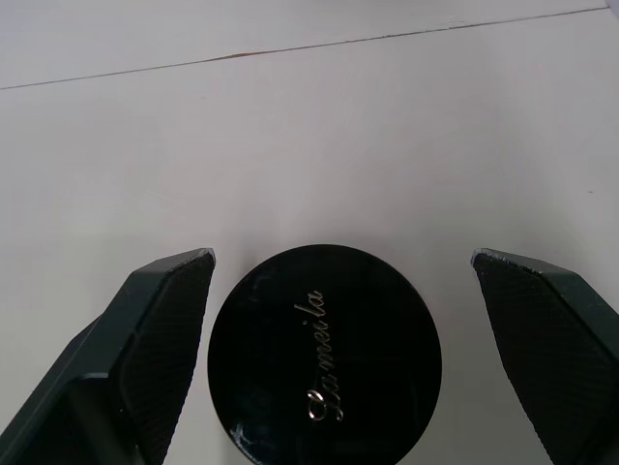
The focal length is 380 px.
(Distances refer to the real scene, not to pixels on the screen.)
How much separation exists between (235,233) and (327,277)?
0.185 feet

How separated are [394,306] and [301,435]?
0.032 meters

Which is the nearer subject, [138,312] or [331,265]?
[138,312]

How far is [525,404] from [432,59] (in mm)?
145

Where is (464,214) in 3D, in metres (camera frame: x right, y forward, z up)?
(0.053, 0.127, 0.004)

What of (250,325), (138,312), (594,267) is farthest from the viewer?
(594,267)

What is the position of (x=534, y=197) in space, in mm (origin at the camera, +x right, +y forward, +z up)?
(79, 130, 10)

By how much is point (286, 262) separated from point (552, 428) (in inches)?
2.40

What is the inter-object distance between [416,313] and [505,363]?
2.1 cm

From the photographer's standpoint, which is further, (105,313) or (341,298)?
(341,298)

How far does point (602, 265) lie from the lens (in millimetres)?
117

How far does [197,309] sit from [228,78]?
0.124 metres

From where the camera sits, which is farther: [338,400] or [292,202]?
[292,202]

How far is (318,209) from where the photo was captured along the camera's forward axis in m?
0.135

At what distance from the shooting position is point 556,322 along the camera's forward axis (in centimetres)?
6.6

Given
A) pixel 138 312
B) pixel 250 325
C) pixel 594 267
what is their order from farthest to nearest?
1. pixel 594 267
2. pixel 250 325
3. pixel 138 312

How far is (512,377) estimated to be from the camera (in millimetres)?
78

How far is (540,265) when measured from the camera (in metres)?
0.078

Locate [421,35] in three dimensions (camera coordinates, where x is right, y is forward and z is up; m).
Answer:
(0.054, 0.177, 0.090)

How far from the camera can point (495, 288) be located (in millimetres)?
86

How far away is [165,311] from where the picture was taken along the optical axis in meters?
0.068

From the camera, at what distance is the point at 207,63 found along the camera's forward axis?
0.179m

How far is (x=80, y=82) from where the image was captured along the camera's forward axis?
18.0cm
